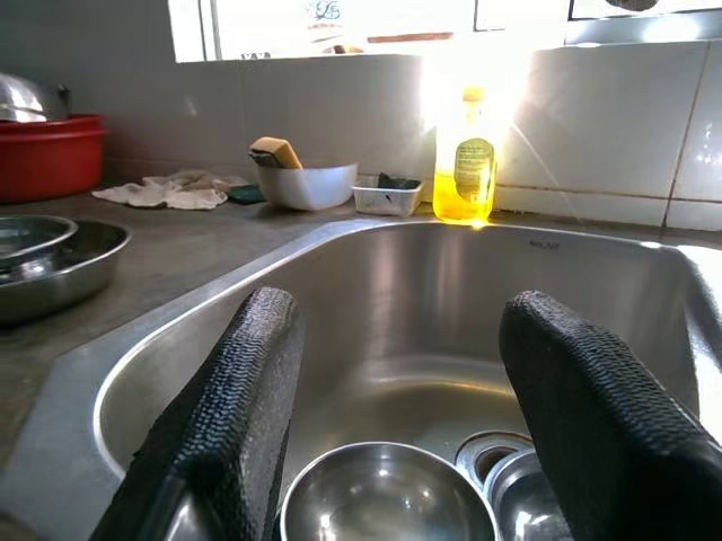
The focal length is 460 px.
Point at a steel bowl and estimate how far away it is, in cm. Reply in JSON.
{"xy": [385, 496], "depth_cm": 34.5}
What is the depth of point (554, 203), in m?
0.547
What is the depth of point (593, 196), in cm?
52.7
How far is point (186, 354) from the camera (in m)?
0.296
